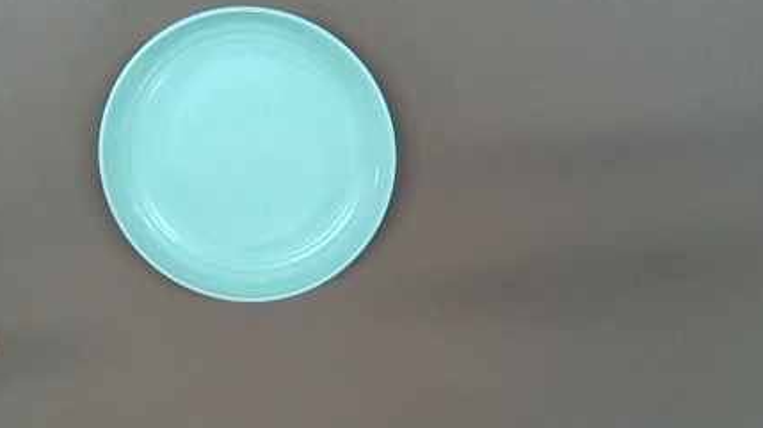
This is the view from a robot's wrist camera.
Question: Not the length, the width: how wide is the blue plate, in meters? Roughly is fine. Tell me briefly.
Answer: My estimate is 0.20 m.

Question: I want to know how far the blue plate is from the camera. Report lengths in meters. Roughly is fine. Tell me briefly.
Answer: The blue plate sits about 0.48 m away.

